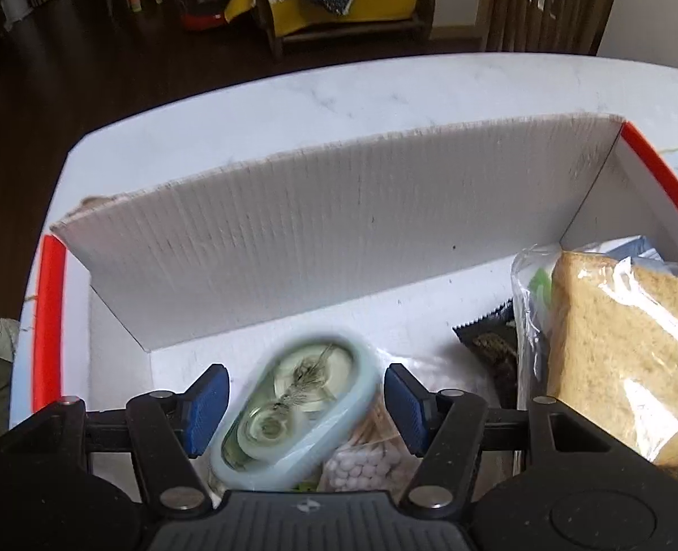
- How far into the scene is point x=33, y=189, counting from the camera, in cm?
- From the viewpoint of this photo, point x=33, y=189 is 132.1 centimeters away.
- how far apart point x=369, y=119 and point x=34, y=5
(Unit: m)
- Straight-line distance, point x=369, y=119 to point x=34, y=5: 4.547 meters.
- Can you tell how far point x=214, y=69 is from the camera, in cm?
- Along the camera's viewing axis, point x=214, y=69 is 171.6 centimeters out.
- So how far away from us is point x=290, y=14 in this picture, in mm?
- Point x=290, y=14 lies at roughly 1515 millimeters from the camera.
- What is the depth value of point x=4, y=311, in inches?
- From where the picture was taken, point x=4, y=311 is about 40.8 inches away.
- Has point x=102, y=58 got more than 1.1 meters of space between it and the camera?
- yes
